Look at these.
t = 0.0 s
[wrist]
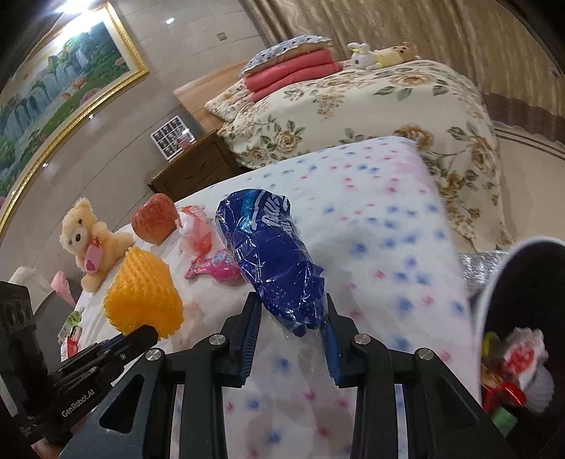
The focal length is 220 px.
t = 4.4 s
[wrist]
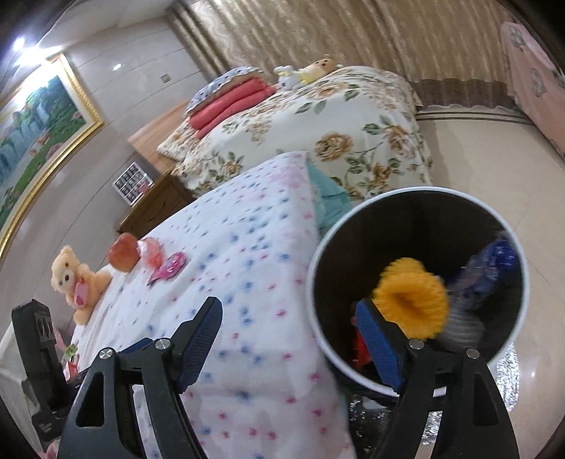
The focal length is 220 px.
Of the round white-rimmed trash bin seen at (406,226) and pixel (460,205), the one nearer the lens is pixel (460,205).
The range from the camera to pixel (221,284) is 219 millimetres.
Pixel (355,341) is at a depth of 183 millimetres.
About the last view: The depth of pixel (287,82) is 975 millimetres.
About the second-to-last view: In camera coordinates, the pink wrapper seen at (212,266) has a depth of 213 millimetres.
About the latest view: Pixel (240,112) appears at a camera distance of 1127 millimetres.
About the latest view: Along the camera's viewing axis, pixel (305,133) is 774 millimetres out.
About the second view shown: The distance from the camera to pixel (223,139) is 1019 millimetres.
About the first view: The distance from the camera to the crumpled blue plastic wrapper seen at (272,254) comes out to 110 millimetres.
